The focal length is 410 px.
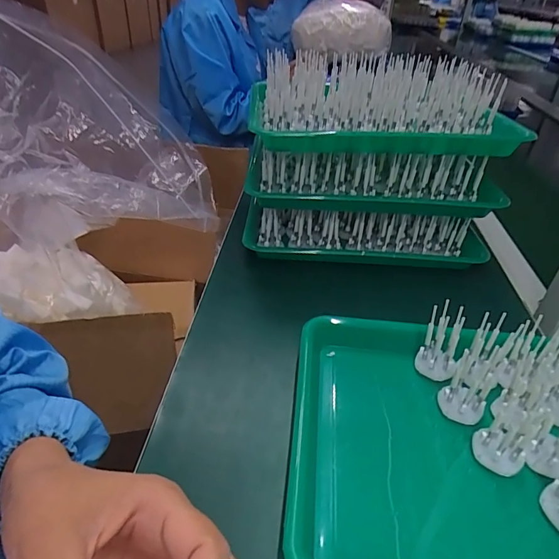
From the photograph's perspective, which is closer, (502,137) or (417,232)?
(502,137)

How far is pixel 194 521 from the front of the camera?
7.04 inches

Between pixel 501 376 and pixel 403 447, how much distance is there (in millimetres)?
130

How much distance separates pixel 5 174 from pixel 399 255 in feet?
1.638

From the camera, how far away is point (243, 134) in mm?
1092

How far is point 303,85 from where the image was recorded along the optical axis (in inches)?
21.63

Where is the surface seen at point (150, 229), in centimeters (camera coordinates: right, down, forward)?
(-26.0, -10.1, 82.4)

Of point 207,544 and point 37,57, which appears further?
point 37,57

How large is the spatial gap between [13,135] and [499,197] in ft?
2.002

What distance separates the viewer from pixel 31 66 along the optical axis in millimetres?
510

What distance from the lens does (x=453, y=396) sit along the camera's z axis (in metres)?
0.368

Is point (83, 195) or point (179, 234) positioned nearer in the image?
point (83, 195)

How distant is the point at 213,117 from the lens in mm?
1146

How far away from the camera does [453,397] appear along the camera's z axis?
1.213ft

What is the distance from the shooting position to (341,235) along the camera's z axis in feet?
2.005

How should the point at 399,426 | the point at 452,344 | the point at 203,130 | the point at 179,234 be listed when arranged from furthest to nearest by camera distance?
the point at 203,130 → the point at 179,234 → the point at 399,426 → the point at 452,344

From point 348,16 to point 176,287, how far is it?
1.411 m

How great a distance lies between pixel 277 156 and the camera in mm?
559

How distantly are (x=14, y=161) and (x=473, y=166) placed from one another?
1.848 feet

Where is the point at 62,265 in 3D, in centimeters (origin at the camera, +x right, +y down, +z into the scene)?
(-32.1, -2.0, 60.5)

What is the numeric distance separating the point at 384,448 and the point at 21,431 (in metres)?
0.353

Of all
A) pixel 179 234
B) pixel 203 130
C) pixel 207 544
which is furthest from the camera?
pixel 203 130

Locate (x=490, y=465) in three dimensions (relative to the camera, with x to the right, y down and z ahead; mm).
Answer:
(167, 148, 325)
